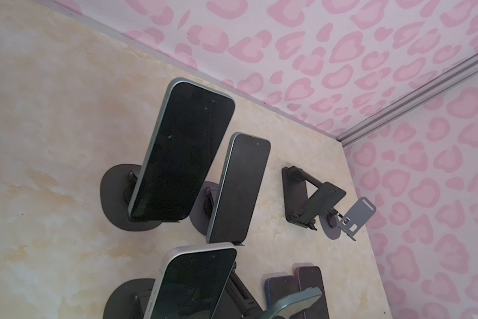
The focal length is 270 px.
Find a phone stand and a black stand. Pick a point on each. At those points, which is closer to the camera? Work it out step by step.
Phone stand: pixel (201, 212), depth ≈ 40.0 cm
Black stand: pixel (304, 208), depth ≈ 51.6 cm
Compare the depths: 40.0 < 51.6
Answer: phone stand
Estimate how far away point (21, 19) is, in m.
0.324
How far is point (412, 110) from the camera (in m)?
0.753
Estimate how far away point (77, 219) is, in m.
0.293
